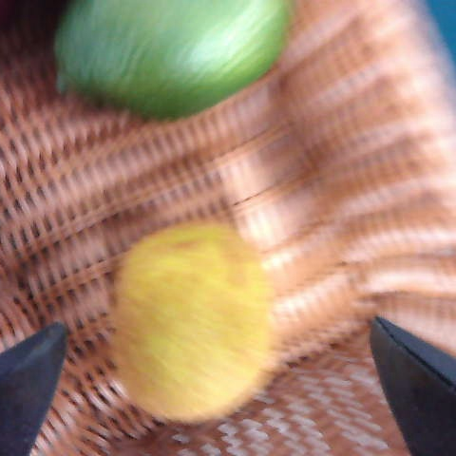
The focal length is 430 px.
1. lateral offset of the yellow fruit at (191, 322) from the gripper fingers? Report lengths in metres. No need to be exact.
Roughly 0.01 m left.
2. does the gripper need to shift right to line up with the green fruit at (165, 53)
no
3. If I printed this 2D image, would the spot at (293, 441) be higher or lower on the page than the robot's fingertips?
The spot at (293, 441) is lower in the 2D image.
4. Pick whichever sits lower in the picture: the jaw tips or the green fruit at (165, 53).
The jaw tips are lower in the picture.
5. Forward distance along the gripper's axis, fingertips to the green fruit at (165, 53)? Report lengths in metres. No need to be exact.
Approximately 0.04 m.
